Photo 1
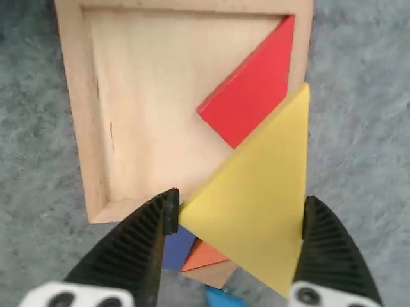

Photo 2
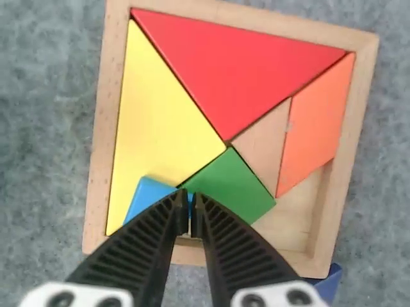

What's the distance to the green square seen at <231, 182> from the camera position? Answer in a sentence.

From the viewpoint of this photo, the green square seen at <231, 182> is 0.139m away.

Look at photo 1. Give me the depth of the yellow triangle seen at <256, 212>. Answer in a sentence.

The scene depth at the yellow triangle seen at <256, 212> is 0.112m.

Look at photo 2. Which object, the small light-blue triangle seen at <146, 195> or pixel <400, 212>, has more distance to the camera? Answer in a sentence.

Of the small light-blue triangle seen at <146, 195> and pixel <400, 212>, the one farther from the camera is pixel <400, 212>.

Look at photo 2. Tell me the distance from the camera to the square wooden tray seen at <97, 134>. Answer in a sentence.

The distance from the camera to the square wooden tray seen at <97, 134> is 0.131m.

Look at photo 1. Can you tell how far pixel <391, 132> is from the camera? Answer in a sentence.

The distance between the lens and pixel <391, 132> is 0.211m.

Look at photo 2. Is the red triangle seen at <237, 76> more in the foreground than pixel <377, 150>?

Yes

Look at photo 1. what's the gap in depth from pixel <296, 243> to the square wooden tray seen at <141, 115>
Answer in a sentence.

Along the viewing axis, the square wooden tray seen at <141, 115> lies beyond pixel <296, 243> by 0.042m.

